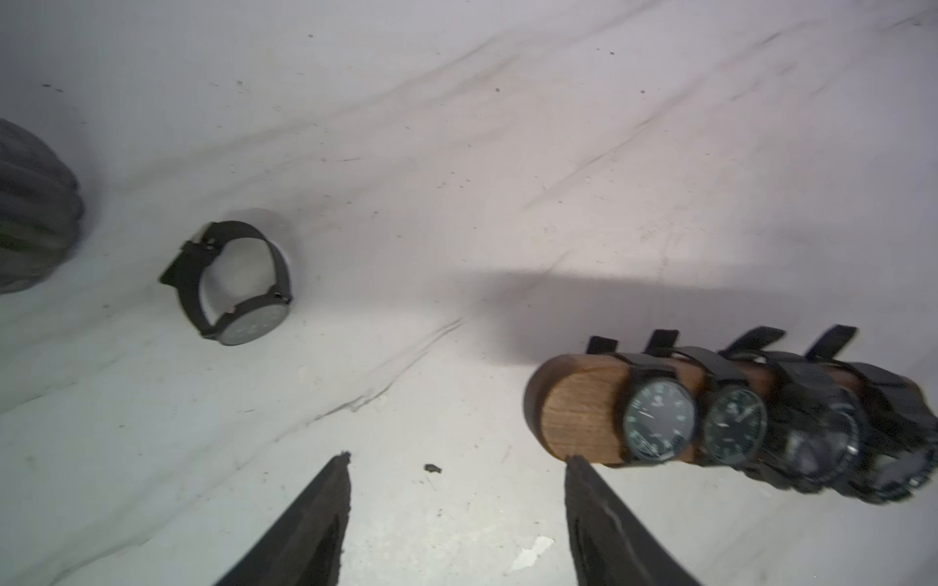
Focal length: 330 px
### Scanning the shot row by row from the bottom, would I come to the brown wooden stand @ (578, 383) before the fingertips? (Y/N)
N.

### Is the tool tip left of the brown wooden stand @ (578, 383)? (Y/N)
Y.

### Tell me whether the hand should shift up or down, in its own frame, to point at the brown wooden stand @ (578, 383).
down

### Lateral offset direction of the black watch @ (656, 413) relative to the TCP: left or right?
right

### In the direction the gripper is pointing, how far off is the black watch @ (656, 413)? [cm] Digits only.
5.5

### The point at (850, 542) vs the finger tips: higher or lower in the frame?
Lower.

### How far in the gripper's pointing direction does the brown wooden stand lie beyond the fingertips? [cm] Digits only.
6.1

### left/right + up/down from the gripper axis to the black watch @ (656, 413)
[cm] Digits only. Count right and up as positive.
[9.5, -3.5]

